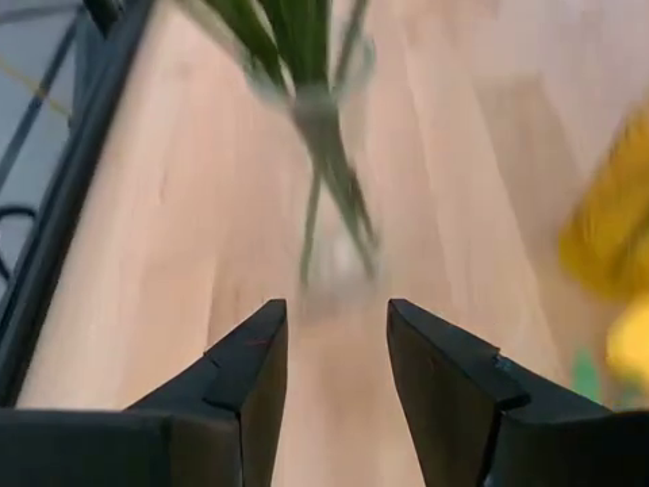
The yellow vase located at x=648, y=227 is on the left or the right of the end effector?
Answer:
Right
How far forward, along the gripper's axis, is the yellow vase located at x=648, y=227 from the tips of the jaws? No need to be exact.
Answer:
About 9cm
